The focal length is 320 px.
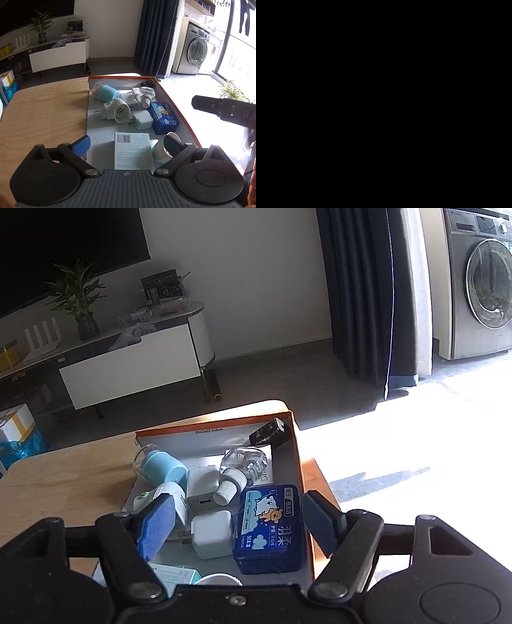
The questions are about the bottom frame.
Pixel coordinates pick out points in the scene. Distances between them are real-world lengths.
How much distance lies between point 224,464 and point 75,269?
4.371 feet

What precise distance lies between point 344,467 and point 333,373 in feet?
2.253

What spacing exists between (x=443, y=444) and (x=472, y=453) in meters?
0.109

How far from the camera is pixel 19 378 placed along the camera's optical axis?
121.9 cm

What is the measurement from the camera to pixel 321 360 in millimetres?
1647

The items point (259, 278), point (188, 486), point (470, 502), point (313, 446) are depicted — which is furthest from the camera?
point (259, 278)

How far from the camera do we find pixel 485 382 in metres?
1.196

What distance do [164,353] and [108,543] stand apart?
1.201 metres

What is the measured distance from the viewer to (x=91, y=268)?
127.5cm

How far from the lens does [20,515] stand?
368mm

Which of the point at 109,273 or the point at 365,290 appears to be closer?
the point at 365,290

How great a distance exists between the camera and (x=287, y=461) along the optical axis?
36.7 centimetres

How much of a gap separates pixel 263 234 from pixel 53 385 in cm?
136.0

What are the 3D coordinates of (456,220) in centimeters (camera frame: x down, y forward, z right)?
(-90.8, 105.6, 94.7)

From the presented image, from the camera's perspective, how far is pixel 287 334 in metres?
1.686

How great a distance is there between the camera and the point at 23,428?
1.166 metres

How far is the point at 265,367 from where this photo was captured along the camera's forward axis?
1.693 metres

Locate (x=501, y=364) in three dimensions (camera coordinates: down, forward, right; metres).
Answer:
(-0.280, 1.314, 1.320)

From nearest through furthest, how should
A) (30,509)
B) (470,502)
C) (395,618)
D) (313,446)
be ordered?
(395,618), (30,509), (470,502), (313,446)

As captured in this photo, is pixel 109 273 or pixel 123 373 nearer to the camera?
pixel 123 373

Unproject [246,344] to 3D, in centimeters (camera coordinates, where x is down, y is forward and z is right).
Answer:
(-38.5, 169.2, -4.9)

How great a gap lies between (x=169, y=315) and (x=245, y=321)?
46.7cm

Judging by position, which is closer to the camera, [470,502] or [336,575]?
[336,575]
